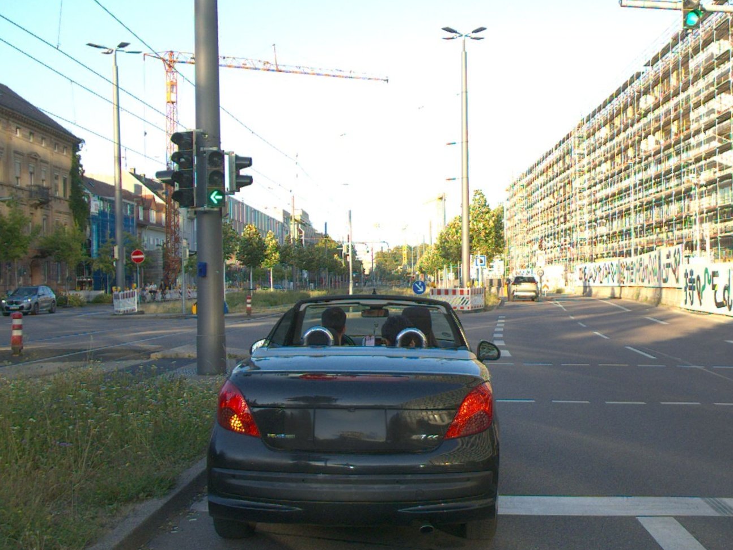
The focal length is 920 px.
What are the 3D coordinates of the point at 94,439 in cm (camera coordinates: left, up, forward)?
(218, -126, 759)

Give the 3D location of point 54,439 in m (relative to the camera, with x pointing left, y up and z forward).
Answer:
(2.14, -1.08, 6.52)

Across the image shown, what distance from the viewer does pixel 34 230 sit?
80.9 metres

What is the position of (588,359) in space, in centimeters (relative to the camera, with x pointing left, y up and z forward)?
(-432, -156, 1754)

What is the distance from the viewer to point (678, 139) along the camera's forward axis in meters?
73.3

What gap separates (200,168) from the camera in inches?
556

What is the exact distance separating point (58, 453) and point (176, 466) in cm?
103

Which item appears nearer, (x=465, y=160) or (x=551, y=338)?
(x=551, y=338)

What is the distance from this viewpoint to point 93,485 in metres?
6.11

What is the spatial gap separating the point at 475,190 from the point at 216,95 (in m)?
34.0

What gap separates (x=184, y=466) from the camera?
269 inches

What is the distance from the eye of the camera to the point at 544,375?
14417mm

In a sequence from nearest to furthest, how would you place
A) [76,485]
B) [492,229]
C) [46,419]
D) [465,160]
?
[76,485], [46,419], [465,160], [492,229]

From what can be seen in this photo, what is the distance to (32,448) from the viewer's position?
710cm

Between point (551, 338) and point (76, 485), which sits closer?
point (76, 485)

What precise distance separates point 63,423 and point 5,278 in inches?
2806

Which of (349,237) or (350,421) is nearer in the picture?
(350,421)

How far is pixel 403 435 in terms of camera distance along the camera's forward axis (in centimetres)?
486

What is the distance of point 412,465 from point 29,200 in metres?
79.4

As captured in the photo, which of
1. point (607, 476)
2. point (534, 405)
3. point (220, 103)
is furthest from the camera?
point (220, 103)

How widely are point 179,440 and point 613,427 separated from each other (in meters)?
4.47

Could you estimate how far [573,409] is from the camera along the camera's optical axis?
1071 cm

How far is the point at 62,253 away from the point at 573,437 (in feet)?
235
